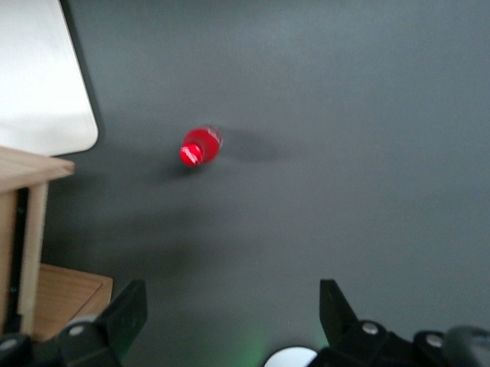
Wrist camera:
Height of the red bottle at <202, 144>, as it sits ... 0.159m.
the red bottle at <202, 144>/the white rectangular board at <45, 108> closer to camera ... The red bottle.
